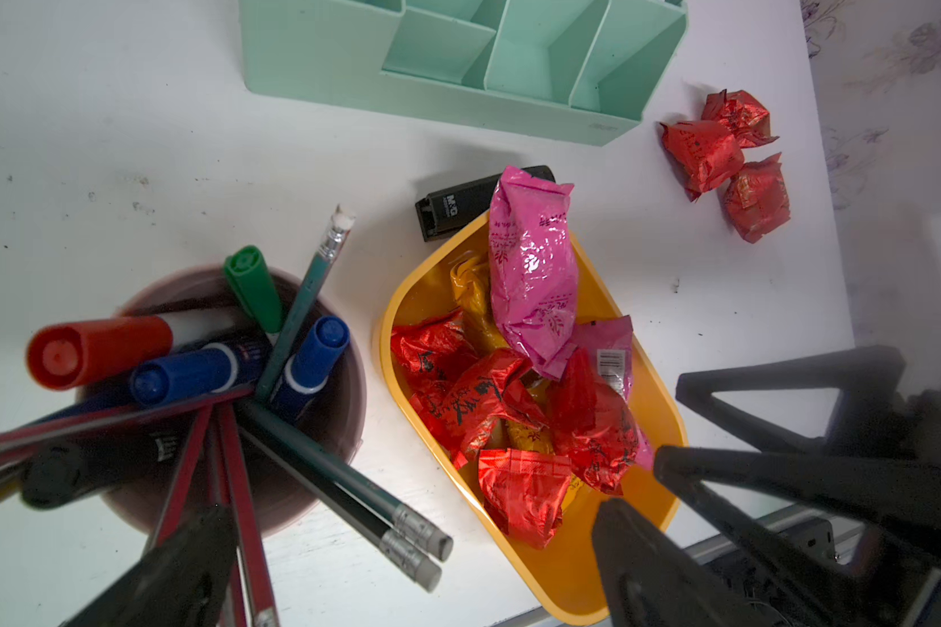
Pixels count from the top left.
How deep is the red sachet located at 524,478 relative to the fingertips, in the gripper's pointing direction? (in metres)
approximately 0.097 metres
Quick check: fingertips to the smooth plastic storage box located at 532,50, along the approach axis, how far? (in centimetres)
approximately 31.7 centimetres
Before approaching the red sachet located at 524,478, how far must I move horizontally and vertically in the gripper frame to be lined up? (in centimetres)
6.4 centimetres to the right and 10.4 centimetres down
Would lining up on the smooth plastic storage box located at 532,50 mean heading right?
yes
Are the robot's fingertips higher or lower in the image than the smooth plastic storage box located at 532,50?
lower
